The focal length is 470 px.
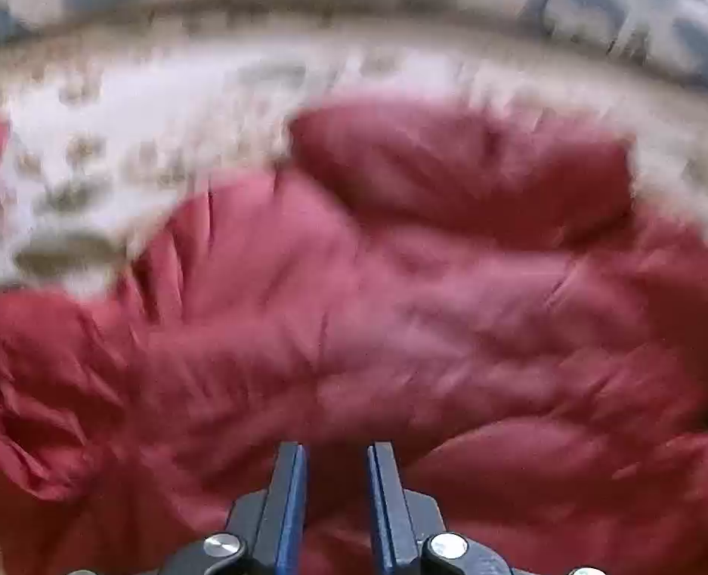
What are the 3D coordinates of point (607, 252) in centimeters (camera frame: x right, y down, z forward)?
(16.9, -2.7, 27.9)

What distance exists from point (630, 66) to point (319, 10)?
544 millimetres

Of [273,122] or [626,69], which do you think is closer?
[273,122]

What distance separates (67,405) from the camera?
0.480 ft

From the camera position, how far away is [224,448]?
0.15m

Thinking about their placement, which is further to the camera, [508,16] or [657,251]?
[508,16]

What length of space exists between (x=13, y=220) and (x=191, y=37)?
1.156 ft

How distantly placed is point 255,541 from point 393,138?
0.25 metres

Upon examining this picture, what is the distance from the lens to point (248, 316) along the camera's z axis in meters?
0.19

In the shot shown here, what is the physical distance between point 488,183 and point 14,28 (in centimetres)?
72.7

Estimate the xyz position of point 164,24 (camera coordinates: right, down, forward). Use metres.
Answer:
(-0.257, -0.376, 0.541)

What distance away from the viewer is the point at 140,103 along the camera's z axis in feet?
1.29

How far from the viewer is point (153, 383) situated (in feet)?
0.53

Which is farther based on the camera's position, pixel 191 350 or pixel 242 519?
pixel 191 350

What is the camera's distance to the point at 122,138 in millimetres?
355

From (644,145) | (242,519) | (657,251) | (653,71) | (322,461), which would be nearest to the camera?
(242,519)

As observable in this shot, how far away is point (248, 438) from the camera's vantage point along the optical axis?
0.500 ft

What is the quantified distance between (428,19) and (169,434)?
0.68 metres

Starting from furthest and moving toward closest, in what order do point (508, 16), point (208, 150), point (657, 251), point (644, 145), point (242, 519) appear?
point (508, 16) > point (644, 145) > point (208, 150) > point (657, 251) > point (242, 519)

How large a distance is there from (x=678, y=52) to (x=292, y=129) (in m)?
0.82

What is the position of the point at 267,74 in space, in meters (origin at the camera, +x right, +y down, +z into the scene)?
(-0.086, -0.223, 0.444)

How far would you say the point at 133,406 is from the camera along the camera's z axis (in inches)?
6.05

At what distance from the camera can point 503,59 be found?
1.798 feet
